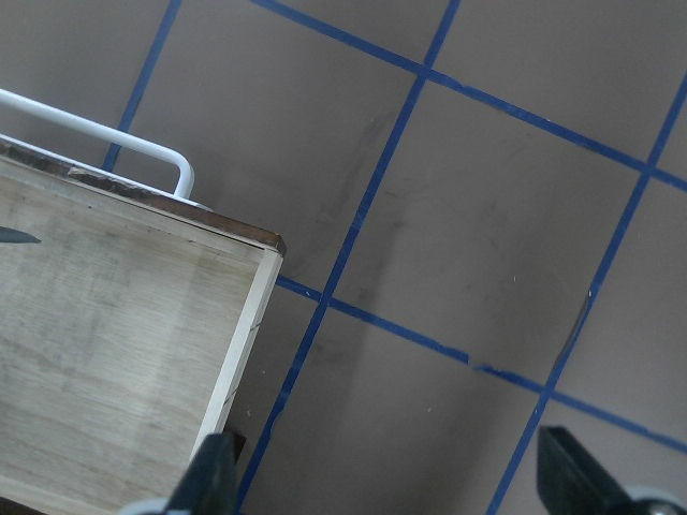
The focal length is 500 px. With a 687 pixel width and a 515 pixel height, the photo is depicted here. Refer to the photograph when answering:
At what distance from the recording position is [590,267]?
0.487m

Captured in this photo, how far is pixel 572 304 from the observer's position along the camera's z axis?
489 mm

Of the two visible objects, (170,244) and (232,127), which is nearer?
(170,244)

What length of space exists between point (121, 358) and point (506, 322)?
346mm

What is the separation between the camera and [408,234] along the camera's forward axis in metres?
0.485

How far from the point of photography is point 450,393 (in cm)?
49.3

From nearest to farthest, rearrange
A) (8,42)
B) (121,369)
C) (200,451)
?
(200,451) < (121,369) < (8,42)

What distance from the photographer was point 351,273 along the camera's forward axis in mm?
487

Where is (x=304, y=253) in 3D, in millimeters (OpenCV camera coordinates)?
(-45, -1, 486)

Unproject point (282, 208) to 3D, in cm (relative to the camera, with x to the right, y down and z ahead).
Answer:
(-6.5, -4.4, 48.4)

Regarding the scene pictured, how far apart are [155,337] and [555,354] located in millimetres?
371

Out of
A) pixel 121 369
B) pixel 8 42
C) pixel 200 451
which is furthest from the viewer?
pixel 8 42

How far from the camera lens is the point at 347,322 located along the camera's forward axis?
490 millimetres

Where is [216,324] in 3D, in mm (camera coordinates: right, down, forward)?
(-101, 53, 375)

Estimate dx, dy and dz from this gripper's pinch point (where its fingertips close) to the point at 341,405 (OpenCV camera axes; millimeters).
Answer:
(-19, 90, 334)

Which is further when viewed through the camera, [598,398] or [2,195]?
[598,398]

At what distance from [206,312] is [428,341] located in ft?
0.733

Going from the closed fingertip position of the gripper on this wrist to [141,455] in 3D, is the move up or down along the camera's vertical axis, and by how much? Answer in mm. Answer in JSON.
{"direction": "down", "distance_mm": 89}

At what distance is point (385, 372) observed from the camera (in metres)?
0.492

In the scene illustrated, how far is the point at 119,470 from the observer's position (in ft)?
1.195

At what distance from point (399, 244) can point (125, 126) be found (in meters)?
0.290

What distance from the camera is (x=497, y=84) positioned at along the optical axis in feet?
1.567

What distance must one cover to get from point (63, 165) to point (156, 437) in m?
0.203

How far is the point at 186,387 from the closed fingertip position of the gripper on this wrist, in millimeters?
252

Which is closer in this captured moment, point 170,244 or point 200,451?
point 200,451

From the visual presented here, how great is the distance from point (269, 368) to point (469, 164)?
0.280m

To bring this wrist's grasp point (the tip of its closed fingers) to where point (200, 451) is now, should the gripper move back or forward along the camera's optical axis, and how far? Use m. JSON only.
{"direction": "back", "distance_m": 0.028}
